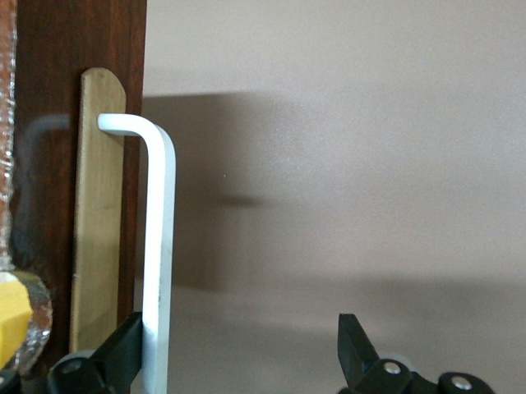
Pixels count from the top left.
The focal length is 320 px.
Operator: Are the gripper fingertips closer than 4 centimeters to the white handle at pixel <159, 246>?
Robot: No
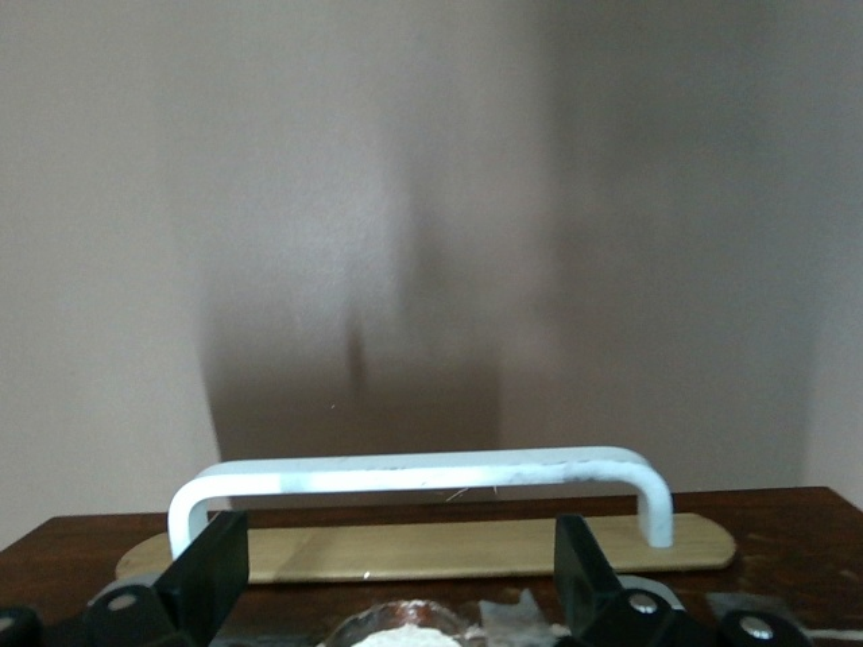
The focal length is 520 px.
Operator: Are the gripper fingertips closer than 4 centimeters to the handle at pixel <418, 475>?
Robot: Yes
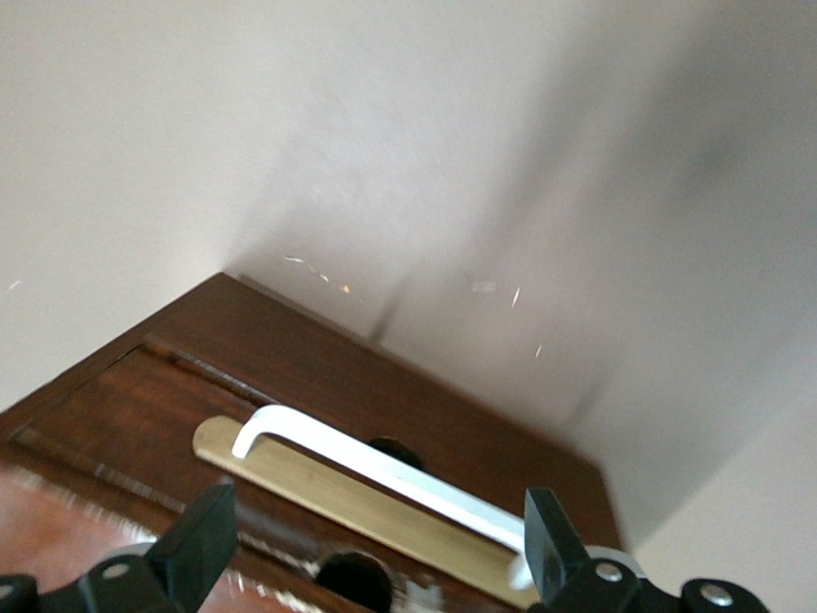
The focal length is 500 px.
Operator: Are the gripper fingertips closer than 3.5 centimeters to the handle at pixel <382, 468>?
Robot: No
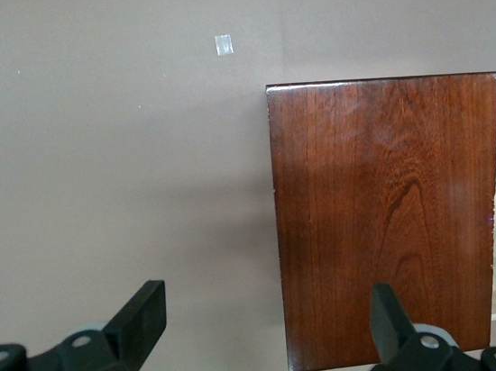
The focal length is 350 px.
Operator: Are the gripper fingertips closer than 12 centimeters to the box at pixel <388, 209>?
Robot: No
